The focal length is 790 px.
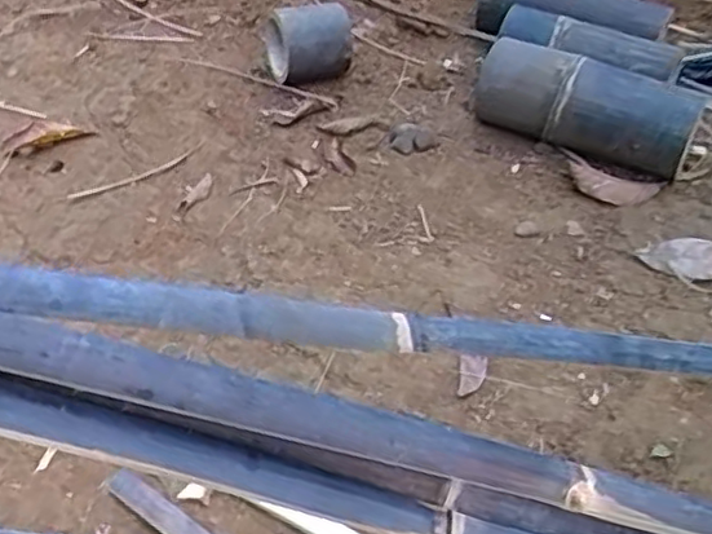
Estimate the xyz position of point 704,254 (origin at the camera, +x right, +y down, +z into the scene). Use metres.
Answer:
(0.368, -0.014, 0.834)

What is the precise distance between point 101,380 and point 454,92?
781 millimetres

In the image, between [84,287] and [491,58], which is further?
[491,58]

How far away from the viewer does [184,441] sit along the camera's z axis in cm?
40.9

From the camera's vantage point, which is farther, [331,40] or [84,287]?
[331,40]

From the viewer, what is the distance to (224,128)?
3.170ft

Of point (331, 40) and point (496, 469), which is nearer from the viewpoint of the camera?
point (496, 469)

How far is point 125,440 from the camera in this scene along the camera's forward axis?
1.292 feet

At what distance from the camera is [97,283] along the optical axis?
0.415 m

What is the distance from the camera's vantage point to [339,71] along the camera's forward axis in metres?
1.041

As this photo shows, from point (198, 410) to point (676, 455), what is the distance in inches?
17.57

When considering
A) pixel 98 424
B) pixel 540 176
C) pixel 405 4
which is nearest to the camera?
pixel 98 424

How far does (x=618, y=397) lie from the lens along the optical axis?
0.702 m

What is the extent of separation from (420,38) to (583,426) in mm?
662

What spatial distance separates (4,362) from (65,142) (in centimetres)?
59.4

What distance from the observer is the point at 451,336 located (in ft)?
1.650

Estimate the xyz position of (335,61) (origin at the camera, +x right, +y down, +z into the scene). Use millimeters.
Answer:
(-27, -266, 1018)

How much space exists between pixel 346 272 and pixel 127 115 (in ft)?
1.182

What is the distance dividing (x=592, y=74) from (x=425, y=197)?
0.804 ft

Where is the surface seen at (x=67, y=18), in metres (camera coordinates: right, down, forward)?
(-0.408, -0.351, 1.112)

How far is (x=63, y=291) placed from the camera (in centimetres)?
40.6

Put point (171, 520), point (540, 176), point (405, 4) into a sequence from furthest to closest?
point (405, 4) > point (540, 176) > point (171, 520)

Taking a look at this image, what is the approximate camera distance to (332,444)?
0.421 meters
